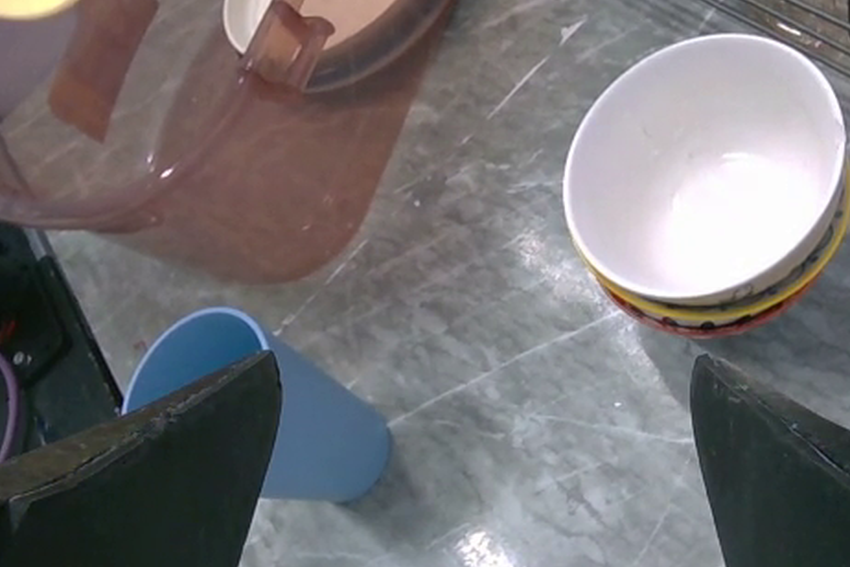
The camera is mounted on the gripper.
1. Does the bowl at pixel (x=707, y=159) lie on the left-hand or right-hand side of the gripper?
right
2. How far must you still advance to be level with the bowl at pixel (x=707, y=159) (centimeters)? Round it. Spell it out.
eighteen centimetres
